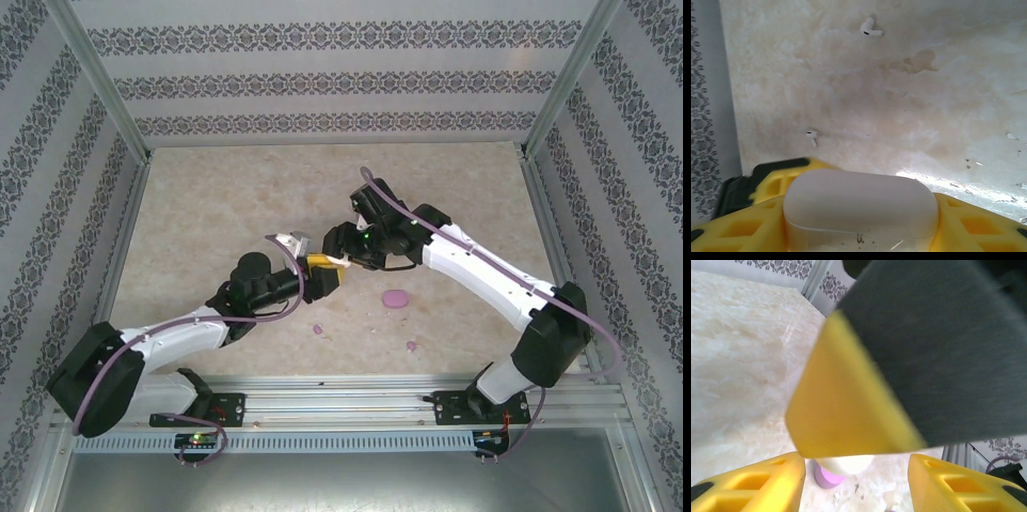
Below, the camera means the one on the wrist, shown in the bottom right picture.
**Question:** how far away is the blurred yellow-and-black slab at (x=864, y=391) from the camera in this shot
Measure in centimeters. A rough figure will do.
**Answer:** Roughly 4 cm

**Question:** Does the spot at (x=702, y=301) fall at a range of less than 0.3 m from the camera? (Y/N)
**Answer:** N

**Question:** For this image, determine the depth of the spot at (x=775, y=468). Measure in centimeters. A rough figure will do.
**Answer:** Roughly 7 cm

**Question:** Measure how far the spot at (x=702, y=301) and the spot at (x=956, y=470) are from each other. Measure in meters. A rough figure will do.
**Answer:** Roughly 0.52 m

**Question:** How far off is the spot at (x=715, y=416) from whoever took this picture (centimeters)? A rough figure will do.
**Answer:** Roughly 27 cm

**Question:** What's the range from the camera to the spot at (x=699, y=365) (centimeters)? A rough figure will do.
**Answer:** Roughly 30 cm

